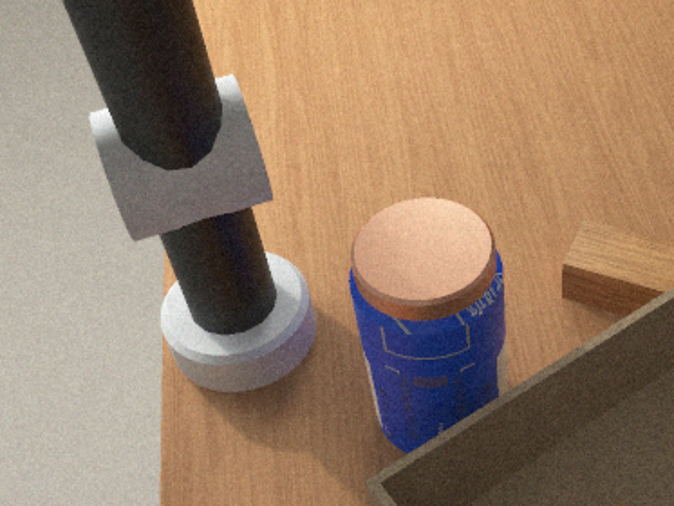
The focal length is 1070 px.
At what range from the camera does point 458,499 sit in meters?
0.564

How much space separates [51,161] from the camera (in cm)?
227.4

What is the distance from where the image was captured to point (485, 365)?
0.541 metres

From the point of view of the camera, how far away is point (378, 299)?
1.655 ft

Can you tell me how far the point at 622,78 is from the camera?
795 mm

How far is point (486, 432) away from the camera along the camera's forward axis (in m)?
0.536

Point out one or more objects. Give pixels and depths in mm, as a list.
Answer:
- jar (429,317): 502 mm

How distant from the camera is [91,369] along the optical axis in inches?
74.47

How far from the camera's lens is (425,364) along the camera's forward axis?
0.525 meters

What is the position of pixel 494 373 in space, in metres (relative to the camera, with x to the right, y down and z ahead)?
(0.082, 0.063, 0.554)
